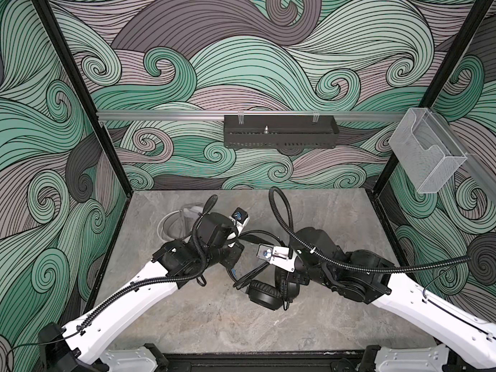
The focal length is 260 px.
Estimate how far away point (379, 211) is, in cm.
123.4
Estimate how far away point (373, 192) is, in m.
1.291
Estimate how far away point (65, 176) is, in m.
0.837
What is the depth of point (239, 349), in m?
0.800
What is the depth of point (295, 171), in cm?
121.8
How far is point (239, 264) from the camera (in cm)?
99.0
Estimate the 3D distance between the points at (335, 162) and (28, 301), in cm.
119.4
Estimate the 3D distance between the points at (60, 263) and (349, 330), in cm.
93.9
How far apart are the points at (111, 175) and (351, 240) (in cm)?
105.9
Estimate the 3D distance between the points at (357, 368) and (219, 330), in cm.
41.9
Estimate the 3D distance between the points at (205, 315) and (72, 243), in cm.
50.8
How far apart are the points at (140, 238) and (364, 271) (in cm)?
88.8
